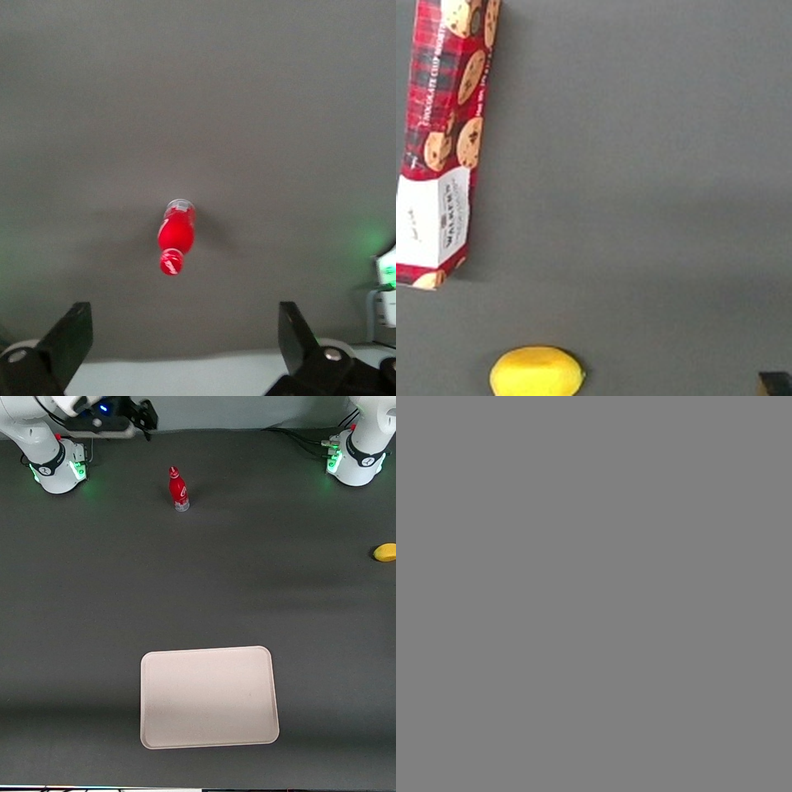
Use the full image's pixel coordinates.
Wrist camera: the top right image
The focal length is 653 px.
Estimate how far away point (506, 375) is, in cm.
56.0
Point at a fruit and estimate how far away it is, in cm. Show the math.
Position in the image: (536, 379)
Edges: (489, 379), (584, 379)
Span in pixels = 584 - 489 = 95 px
Physical span ≈ 8.3 cm
Depth = focal length × physical span / span in pixels = 653 × 8.3 / 95 = 57.1 cm
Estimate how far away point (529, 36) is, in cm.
53.5
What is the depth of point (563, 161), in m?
0.559
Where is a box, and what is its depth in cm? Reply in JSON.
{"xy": [445, 134], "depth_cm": 48.4}
